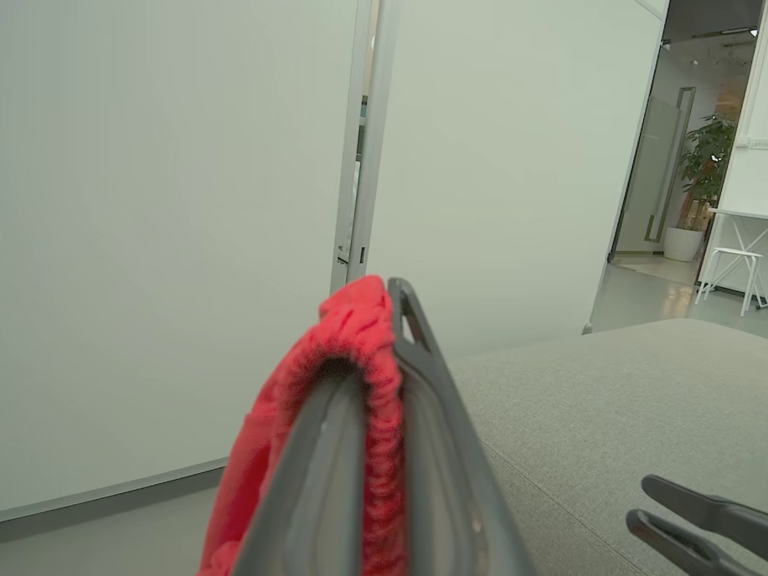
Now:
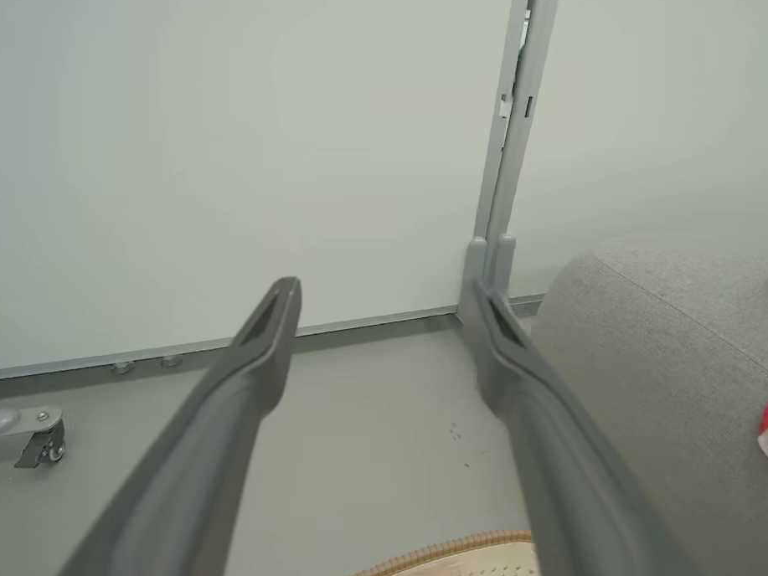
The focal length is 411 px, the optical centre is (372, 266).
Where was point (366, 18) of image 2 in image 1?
[211, 188]
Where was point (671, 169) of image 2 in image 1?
[484, 300]
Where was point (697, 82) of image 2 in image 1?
[492, 234]
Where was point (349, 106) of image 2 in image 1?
[195, 260]
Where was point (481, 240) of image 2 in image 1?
hidden
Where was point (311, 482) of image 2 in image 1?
out of view
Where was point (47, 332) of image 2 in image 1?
out of view
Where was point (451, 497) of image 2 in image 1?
out of view
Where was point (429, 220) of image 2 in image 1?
[278, 357]
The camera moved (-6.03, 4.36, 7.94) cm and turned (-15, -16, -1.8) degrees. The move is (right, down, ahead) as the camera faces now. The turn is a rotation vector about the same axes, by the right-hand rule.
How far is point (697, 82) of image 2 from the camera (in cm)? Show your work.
Match in image 1: (492, 234)
Lens distortion: too large to triangulate
Depth ≈ 79.0 cm
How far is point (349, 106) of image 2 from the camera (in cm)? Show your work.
Match in image 1: (195, 260)
Lens distortion: small
With the camera's turn undone = (195, 260) rotated by (15, 16, 1.8) degrees = (318, 150)
Parallax in y = 150 − 106 = 44 px
Pixels from centre = 150 − 266 = -116 px
Depth = (focal length × move down − pixels from centre × move ahead) / parallax = (411 × 4.36 − (-116) × 7.94) / 44 = (1791.96 − (-921.04)) / 44 = 2713 / 44 = 61.7 cm
